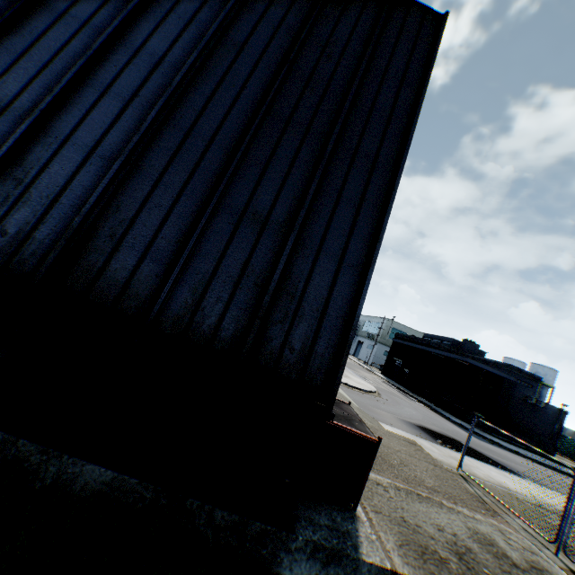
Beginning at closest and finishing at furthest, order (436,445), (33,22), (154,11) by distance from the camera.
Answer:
(33,22)
(154,11)
(436,445)

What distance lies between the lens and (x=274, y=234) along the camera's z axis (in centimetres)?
477

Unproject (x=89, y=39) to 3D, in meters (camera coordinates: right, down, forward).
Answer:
(-3.50, -4.39, 5.08)

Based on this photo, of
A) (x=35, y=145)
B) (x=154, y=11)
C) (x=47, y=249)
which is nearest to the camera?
(x=47, y=249)

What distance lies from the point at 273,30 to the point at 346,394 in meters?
17.3

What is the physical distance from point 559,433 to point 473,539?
36.5 m

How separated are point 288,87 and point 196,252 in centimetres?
388

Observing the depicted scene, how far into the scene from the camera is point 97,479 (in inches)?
137

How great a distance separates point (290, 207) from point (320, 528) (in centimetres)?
484

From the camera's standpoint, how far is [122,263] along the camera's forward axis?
4.20 meters

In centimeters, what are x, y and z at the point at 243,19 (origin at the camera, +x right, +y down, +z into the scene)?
(-91, -549, 589)

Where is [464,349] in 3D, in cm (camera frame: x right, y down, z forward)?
(2343, 825, 3797)

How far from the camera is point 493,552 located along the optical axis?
5211 millimetres

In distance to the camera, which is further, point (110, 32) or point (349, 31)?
point (349, 31)

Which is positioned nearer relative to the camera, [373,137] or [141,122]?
[141,122]

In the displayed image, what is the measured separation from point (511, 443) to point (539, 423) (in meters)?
6.31

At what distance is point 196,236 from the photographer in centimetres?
451

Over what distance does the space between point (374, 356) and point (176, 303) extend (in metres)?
57.1

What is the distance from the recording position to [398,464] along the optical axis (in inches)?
303

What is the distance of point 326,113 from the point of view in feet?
18.6

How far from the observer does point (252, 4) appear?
19.8ft

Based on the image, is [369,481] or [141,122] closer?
[141,122]

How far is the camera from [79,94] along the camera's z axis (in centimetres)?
477
